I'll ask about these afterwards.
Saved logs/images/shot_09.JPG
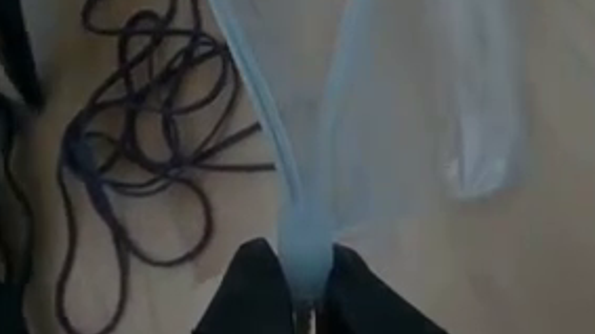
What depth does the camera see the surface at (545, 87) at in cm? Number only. 21.8
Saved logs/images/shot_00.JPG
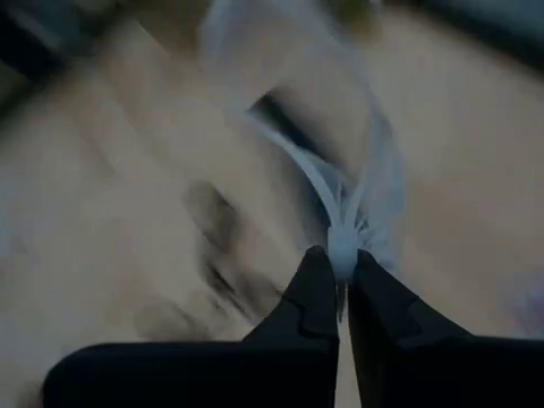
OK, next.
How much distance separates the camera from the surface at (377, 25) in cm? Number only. 36.2
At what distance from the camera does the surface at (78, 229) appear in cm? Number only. 40.2
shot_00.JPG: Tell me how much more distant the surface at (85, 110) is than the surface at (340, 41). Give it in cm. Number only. 11.4
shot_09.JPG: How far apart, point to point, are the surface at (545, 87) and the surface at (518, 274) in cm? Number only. 5.8
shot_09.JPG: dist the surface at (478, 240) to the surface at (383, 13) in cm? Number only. 8.3
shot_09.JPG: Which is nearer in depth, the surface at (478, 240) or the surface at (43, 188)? surface at (478, 240)
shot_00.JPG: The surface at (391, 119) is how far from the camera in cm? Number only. 31.2
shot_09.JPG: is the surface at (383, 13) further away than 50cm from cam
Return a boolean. False
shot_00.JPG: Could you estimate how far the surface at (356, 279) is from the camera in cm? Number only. 8.1
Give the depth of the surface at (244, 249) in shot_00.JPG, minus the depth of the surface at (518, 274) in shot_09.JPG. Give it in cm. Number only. 10.6
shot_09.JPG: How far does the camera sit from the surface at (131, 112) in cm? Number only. 26.3
